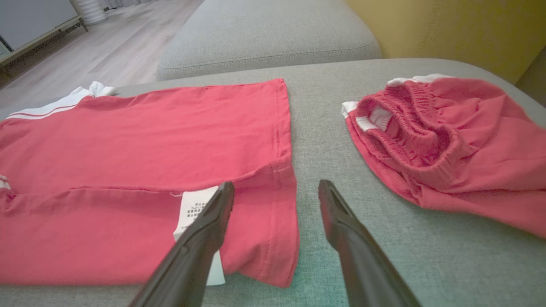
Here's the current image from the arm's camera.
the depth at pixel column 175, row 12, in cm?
Around 224.2 cm.
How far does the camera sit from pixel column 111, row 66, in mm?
It's about 1435 mm away.
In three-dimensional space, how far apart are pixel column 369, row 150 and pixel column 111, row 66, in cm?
Roughly 188.9 cm in a straight line.
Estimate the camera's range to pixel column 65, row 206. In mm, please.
Close to 169 mm.
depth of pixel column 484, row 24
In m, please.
Close to 0.364 m.
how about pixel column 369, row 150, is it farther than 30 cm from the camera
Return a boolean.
False
